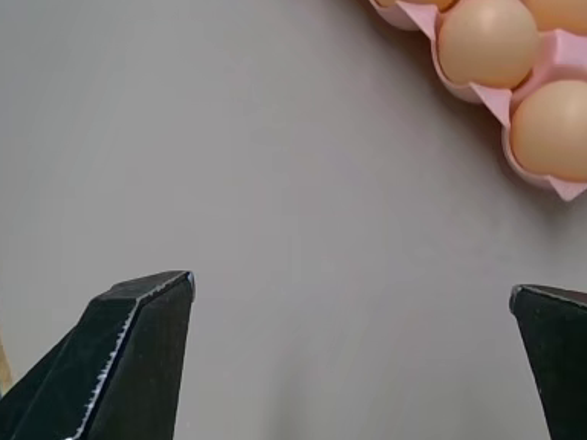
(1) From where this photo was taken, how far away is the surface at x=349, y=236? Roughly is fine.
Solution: Roughly 22 cm
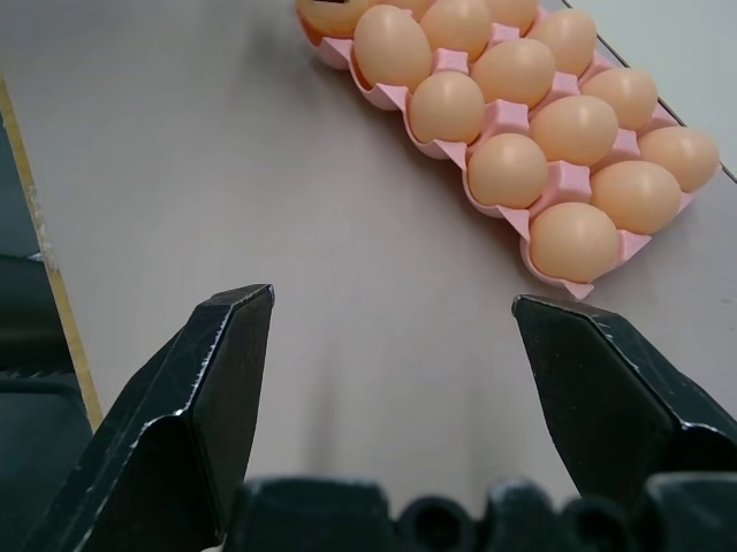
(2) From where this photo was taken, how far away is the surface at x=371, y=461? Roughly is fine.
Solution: Roughly 18 cm
